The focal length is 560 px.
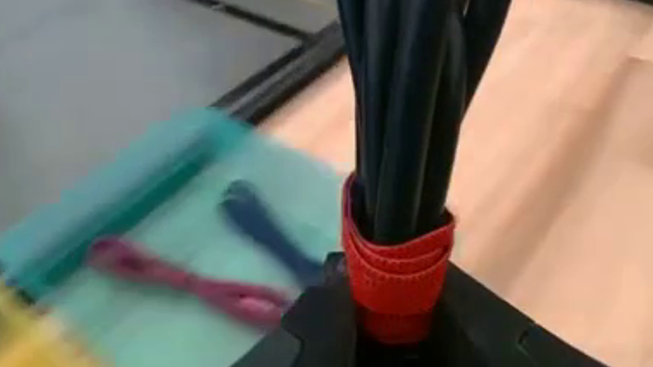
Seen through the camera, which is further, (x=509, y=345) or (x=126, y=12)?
(x=126, y=12)

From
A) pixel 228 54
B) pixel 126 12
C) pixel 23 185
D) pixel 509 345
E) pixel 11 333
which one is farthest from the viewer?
pixel 126 12

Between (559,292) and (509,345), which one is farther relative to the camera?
(559,292)

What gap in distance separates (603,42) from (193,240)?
479 millimetres

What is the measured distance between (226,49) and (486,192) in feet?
6.58

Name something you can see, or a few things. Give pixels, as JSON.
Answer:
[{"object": "black cable", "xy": [421, 62]}]

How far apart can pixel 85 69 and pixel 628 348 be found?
7.597 ft

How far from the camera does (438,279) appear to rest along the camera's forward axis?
8.1cm

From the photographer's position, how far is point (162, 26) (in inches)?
97.16

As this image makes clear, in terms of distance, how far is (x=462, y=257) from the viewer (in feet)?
1.35

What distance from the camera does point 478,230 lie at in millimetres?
429

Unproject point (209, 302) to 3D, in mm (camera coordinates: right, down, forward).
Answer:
(-82, 84, 394)

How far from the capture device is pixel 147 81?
217.9 centimetres

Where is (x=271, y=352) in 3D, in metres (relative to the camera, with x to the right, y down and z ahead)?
(-0.007, 0.020, 0.068)

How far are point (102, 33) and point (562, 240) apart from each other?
2457mm

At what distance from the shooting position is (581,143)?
0.49 meters

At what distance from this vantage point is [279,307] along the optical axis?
1.256 ft

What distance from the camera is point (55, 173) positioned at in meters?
1.84
